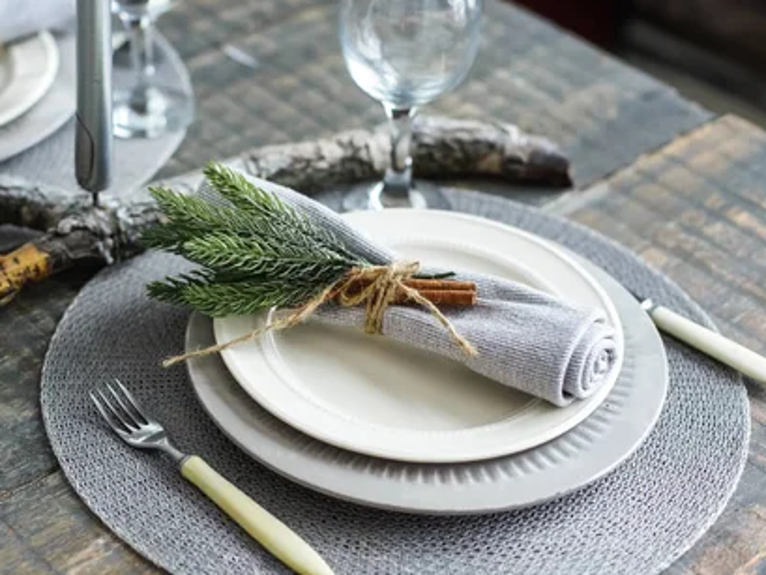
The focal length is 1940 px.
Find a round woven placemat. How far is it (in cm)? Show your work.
Pixel: (384, 542)
Opposite edges: (53, 446), (721, 508)
Apparent span = sqrt((721 - 53)^2 + (508 - 446)^2) = 671 px
Real span ≈ 35.9 cm
Depth = focal length * real span / apparent span = 1940 * 35.9 / 671 = 103.8 cm
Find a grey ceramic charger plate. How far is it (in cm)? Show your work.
Pixel: (456, 476)
Opposite edges: (231, 439), (654, 424)
Apparent span = sqrt((654 - 231)^2 + (439 - 424)^2) = 423 px
Real span ≈ 22.7 cm
Depth = focal length * real span / apparent span = 1940 * 22.7 / 423 = 104.1 cm
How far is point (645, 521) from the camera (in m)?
1.034
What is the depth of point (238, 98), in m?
1.435
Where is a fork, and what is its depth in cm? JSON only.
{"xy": [212, 484], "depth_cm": 104.1}
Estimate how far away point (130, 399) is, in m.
1.100
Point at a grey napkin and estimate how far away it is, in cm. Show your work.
Pixel: (495, 321)
Opposite edges: (199, 193), (607, 377)
Apparent span = sqrt((607 - 199)^2 + (377 - 193)^2) = 448 px
Real span ≈ 24.5 cm
Depth = focal length * real span / apparent span = 1940 * 24.5 / 448 = 106.1 cm
